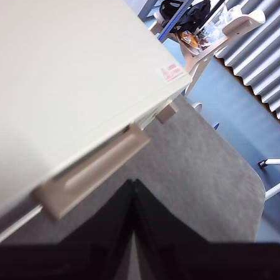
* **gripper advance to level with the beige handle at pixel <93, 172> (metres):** 0.10
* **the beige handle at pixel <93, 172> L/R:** left
